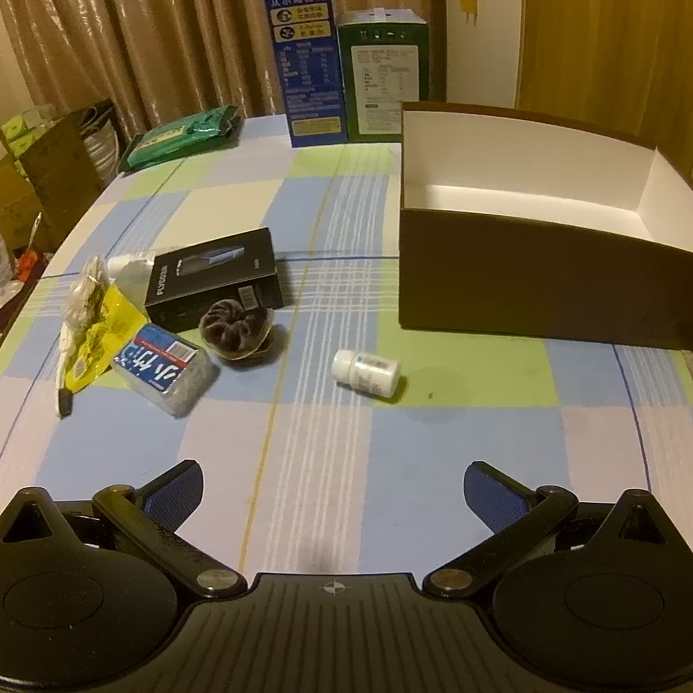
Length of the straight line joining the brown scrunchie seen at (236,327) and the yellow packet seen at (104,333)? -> Roughly 14.4 centimetres in a straight line.
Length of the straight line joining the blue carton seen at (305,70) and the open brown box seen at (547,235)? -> Roughly 42.9 centimetres in a straight line.
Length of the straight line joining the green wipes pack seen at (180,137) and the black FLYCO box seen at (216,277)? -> Roughly 41.8 centimetres in a straight line.
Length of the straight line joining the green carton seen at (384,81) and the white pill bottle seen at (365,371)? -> Roughly 42.8 centimetres in a straight line.
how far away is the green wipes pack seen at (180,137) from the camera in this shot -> 56.4 centimetres or so.
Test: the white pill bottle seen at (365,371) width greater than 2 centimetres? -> Yes
